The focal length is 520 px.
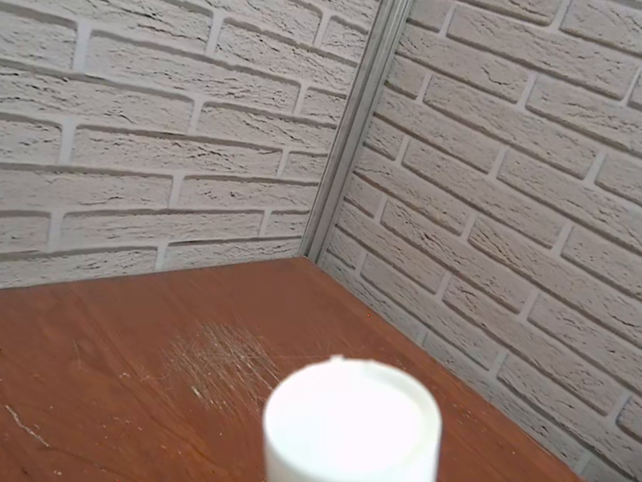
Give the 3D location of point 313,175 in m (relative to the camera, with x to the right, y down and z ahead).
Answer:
(-0.010, -0.097, 0.859)

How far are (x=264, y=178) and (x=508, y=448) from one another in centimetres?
47.3

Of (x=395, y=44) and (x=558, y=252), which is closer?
(x=558, y=252)

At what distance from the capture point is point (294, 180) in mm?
833

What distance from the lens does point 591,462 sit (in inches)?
25.35

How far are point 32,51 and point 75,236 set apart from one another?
193mm

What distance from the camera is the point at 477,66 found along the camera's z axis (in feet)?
2.347

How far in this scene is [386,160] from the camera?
32.42 inches

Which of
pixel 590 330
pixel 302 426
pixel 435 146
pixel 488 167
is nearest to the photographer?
pixel 302 426

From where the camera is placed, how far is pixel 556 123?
2.128ft

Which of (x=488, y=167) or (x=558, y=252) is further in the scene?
(x=488, y=167)

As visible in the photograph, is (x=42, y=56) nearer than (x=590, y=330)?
Yes

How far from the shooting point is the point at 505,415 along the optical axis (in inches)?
28.12

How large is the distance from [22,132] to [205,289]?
258 mm

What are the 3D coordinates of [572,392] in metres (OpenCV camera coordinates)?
(0.323, 0.182, 0.653)

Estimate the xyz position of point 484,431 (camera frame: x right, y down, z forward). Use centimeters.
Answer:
(19.6, 21.2, 61.1)

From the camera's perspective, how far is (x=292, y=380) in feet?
0.245

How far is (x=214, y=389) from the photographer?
52.3cm

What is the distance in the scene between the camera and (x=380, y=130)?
0.830 meters

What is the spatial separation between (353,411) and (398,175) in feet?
2.488

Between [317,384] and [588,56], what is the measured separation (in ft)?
2.207

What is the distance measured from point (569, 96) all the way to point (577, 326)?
26.8 cm

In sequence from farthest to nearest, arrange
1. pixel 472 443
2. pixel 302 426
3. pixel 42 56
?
pixel 472 443 → pixel 42 56 → pixel 302 426
